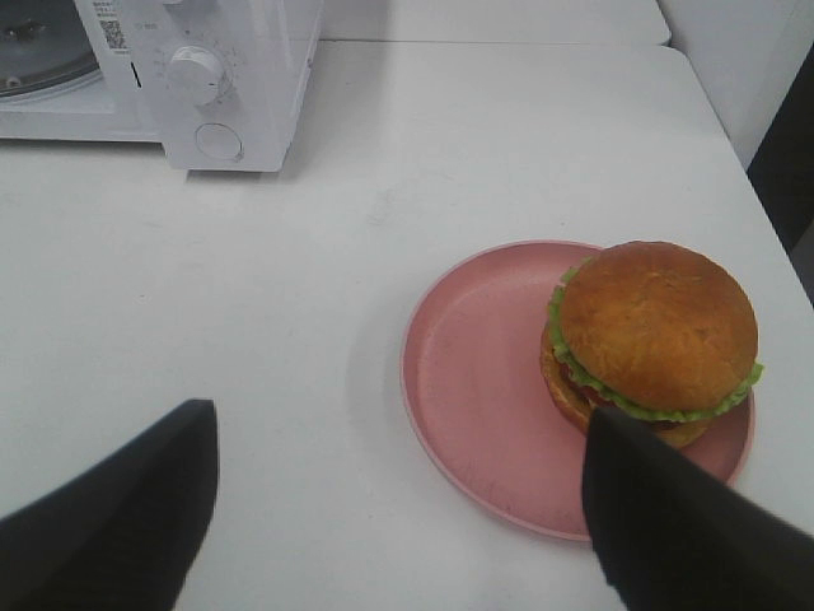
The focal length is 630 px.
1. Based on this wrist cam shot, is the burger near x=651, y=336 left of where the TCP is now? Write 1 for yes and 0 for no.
0
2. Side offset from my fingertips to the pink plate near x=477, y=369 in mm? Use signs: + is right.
50
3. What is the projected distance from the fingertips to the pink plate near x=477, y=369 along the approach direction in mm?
258
